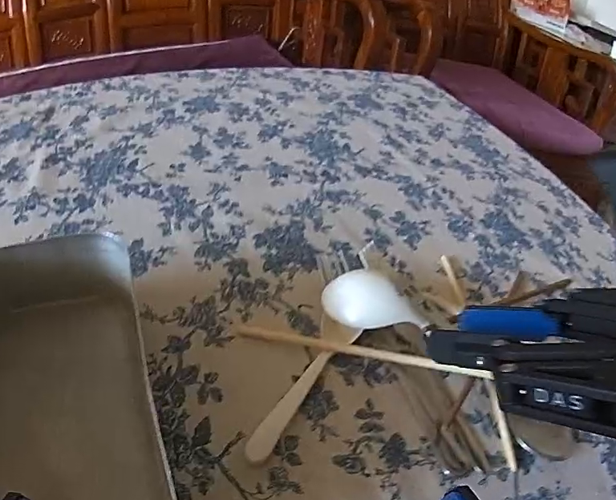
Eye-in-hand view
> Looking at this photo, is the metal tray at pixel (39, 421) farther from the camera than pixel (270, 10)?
nope
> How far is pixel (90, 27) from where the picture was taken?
about 115.3 centimetres
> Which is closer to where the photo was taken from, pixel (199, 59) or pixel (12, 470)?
pixel (12, 470)
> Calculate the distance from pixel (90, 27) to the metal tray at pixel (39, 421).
about 123.7 centimetres
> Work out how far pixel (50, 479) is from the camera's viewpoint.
about 20.8 centimetres
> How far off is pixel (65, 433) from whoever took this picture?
about 23.2 centimetres
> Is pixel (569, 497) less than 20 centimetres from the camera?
nope
